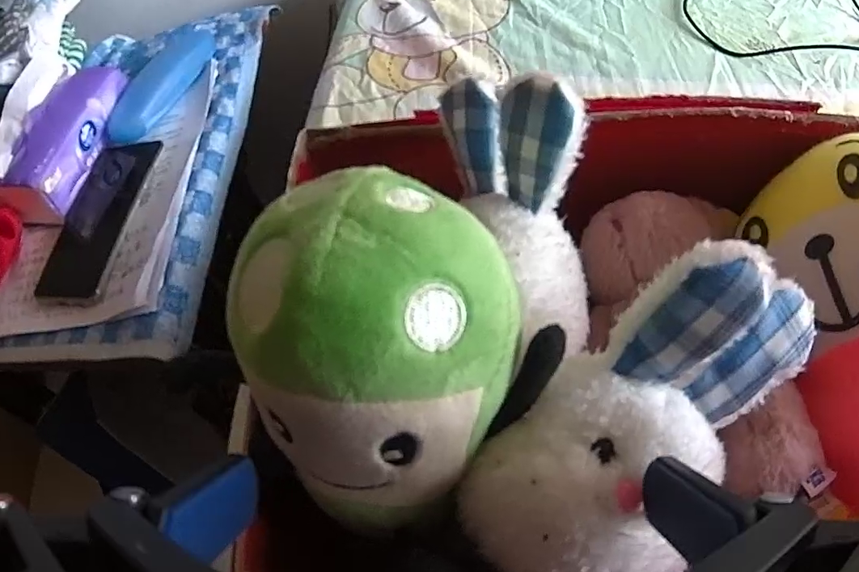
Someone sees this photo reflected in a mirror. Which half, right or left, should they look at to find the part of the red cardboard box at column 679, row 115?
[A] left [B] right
A
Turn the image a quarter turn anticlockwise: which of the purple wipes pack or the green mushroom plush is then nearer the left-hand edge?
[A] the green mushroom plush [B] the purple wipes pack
B
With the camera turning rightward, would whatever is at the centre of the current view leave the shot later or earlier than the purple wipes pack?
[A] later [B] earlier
A
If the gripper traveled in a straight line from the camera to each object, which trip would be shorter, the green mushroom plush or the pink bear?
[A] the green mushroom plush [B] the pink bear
A
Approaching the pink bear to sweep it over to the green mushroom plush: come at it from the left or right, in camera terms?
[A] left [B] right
B
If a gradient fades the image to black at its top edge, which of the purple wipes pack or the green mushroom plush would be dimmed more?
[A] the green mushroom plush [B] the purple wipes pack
B
